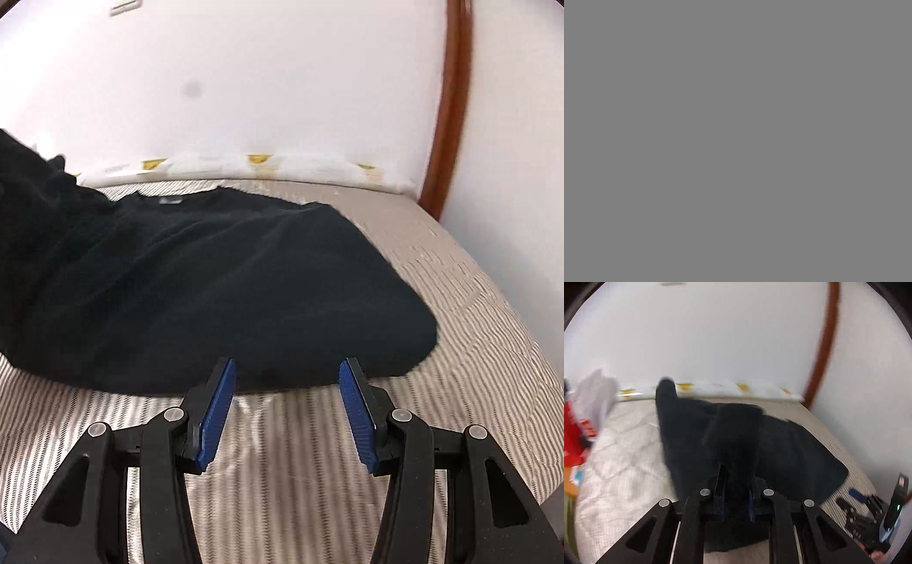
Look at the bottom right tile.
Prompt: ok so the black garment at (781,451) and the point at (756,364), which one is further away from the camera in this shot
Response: the point at (756,364)

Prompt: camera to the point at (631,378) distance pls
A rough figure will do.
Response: 15 in.

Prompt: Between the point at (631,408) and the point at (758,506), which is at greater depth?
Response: The point at (631,408) is deeper.

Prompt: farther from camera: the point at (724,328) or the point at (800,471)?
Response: The point at (724,328) lies farther out.

